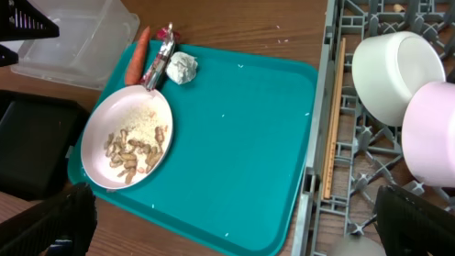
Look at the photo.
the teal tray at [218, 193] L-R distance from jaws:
28 millimetres left
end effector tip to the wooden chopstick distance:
372 millimetres
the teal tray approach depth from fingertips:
270 millimetres
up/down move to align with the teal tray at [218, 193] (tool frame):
254 millimetres down
